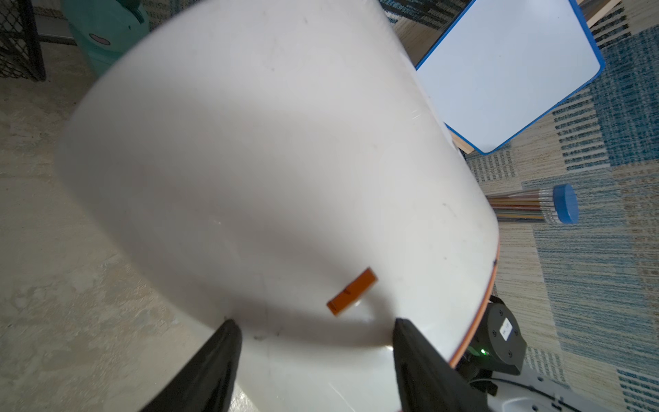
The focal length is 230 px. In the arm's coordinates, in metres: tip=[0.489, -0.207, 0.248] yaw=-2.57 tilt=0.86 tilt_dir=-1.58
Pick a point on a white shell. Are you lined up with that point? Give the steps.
White shell: at (268, 160)
Spot straight below the gripper: (320, 330)
Gap right in the image ≈ -0.030 m
Gap up in the image ≈ 0.059 m
Image right, in the arm's axes = (cos(yaw), sin(yaw)) = (cos(-2.57), sin(-2.57)) = (-0.841, -0.541)
Image up, in the arm's axes = (-sin(yaw), cos(yaw)) = (0.541, -0.841)
Move = gap right × image right + gap up × image up = -0.030 × (-0.841, -0.541) + 0.059 × (0.541, -0.841) = (0.057, -0.033) m
Goal = tip + move = (0.489, -0.207) + (0.057, -0.033) = (0.546, -0.240) m
Length of the move = √(0.057² + (-0.033)²) = 0.066 m
Lined up (within 0.02 m)? 0.066 ≥ 0.02, so no
